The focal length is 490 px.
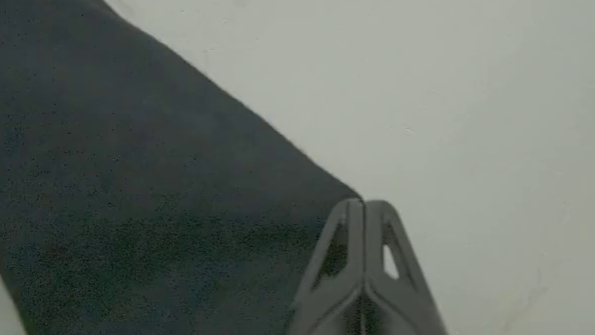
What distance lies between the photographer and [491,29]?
258 mm

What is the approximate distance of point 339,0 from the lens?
26.5 cm

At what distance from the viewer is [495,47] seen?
259 millimetres

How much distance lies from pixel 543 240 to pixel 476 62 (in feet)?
0.378

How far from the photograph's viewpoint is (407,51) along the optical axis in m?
0.266

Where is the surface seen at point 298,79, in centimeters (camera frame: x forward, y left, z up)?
(27.8, -0.1, 4.9)

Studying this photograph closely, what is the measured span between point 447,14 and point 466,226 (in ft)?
0.406

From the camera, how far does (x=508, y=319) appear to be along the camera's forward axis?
299mm

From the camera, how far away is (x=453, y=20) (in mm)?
259

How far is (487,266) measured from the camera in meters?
0.291

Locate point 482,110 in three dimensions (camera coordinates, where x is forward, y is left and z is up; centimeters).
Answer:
(26.8, -10.4, 3.2)

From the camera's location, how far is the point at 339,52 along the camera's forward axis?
27.2cm

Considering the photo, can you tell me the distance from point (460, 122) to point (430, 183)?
4.0cm

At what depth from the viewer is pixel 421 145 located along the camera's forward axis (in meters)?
0.278

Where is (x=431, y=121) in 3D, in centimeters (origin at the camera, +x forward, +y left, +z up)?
(27.4, -7.6, 2.6)
